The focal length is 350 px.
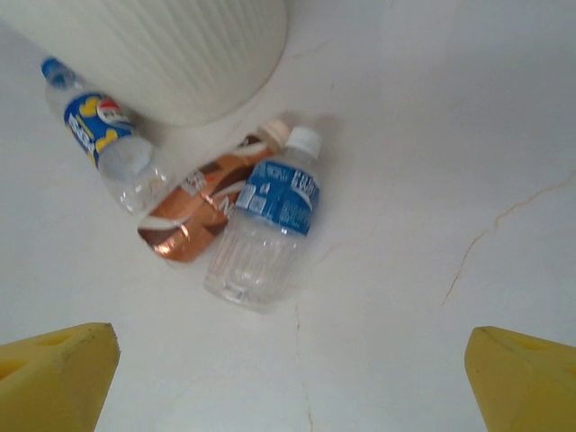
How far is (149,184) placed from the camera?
34.0cm

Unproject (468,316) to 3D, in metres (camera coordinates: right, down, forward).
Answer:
(0.147, 0.081, 0.284)

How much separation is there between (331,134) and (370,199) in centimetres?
7.6

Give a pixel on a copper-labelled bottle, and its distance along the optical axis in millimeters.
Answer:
(202, 211), 300 millimeters

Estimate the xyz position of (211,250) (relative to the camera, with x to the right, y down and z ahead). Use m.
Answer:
(-0.073, 0.034, 0.347)

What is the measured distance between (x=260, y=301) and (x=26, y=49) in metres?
0.477

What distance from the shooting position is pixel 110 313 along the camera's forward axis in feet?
1.167

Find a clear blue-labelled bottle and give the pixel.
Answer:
[270,225]

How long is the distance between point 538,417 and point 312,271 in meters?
0.253

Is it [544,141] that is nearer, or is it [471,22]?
[544,141]

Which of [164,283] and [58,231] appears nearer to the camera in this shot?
[164,283]

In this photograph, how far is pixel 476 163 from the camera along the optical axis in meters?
0.310

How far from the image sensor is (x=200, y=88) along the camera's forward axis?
32.5 cm

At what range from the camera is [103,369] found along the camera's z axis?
88 millimetres

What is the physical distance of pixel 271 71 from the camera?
0.374 metres

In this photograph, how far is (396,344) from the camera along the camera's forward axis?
0.953ft

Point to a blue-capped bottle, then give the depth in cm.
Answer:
[99,135], 33.8 cm

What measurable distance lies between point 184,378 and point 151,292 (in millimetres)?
88

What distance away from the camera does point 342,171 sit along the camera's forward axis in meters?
0.336

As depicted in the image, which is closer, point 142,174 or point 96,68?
point 96,68
